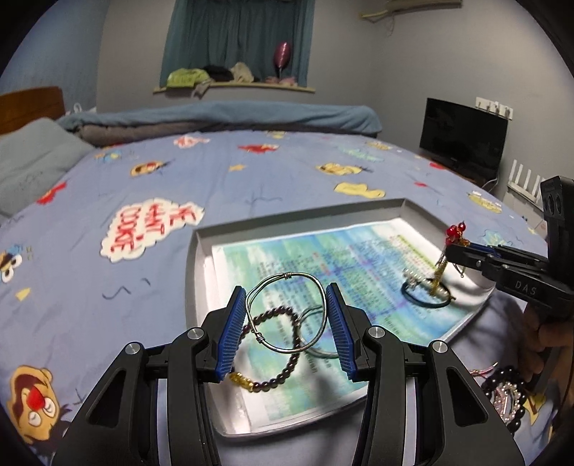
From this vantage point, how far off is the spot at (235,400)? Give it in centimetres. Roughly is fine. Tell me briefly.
The camera is separated from the spot at (235,400) by 11 centimetres.
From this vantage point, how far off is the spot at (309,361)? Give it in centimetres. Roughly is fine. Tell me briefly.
The camera is separated from the spot at (309,361) by 14 centimetres.
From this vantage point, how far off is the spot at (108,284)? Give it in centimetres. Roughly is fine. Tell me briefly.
The camera is separated from the spot at (108,284) by 17 centimetres.
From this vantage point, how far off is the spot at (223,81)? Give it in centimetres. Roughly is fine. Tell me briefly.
The camera is separated from the spot at (223,81) by 172 centimetres.
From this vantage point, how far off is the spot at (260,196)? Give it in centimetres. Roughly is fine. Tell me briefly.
The camera is separated from the spot at (260,196) by 36 centimetres.
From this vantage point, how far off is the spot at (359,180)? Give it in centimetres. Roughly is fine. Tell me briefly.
The camera is separated from the spot at (359,180) by 46 centimetres.
